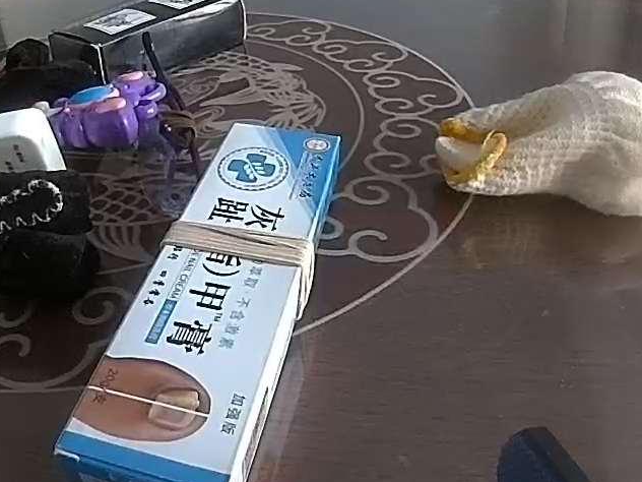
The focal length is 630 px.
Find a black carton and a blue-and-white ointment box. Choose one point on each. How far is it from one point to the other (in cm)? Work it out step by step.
Black carton: at (200, 34), depth ≈ 37.6 cm
Blue-and-white ointment box: at (211, 315), depth ≈ 16.2 cm
Gap in the image plane ≈ 15.3 cm
Depth gap = 37.6 − 16.2 = 21.4 cm
Straight-line distance = √(gap in the image plane² + depth gap²) = √(15.3² + 21.4²) = 26.3 cm
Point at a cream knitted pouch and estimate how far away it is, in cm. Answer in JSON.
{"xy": [577, 147], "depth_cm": 20.9}
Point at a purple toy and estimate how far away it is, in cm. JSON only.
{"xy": [110, 112], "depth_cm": 27.4}
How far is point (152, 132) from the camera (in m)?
0.295
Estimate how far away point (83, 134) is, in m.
0.280
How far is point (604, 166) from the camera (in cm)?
20.8
